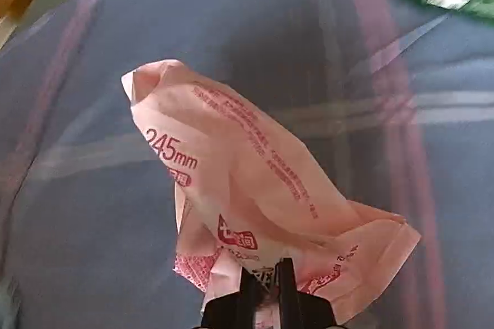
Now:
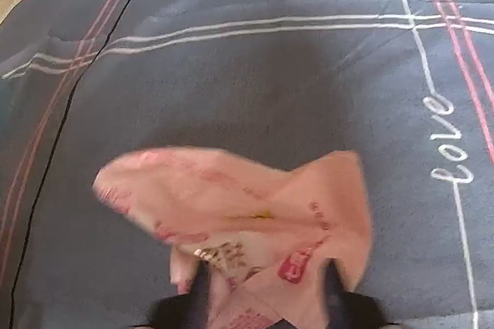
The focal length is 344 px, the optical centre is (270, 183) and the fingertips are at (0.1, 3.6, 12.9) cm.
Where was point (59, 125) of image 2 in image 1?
[3, 249]
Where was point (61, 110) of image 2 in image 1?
[2, 234]
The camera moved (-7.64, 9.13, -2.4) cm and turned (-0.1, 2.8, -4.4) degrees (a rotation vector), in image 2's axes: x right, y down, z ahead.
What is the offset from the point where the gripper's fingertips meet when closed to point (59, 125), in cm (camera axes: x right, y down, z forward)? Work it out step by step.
In image 1: (3, 249)
Lens distortion: too large to triangulate
Depth by eye: about 24.7 cm
Right of the camera: about -17.8 cm
Down from the camera: about -4.9 cm
Offset = (right, down, depth) - fingertips = (-17.8, -4.9, 24.7) - (0.1, 3.6, 12.9) = (-17.9, -8.5, 11.8) cm
Between the fingers? no
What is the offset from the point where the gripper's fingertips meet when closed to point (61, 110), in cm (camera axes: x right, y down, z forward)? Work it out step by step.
In image 1: (2, 234)
Lens distortion: too large to triangulate
Depth by eye: about 25.5 cm
Right of the camera: about -18.2 cm
Down from the camera: about -6.4 cm
Offset = (right, down, depth) - fingertips = (-18.2, -6.4, 25.5) - (0.1, 3.6, 12.9) = (-18.3, -10.0, 12.6) cm
Between the fingers? no
